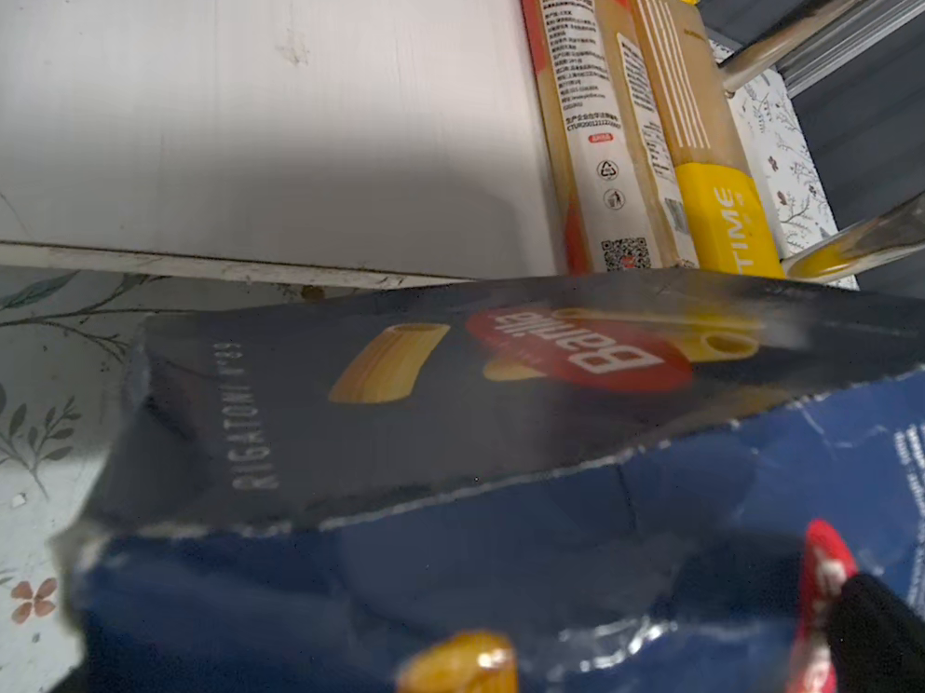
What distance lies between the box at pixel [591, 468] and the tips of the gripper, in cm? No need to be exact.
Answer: Looks like 3 centimeters.
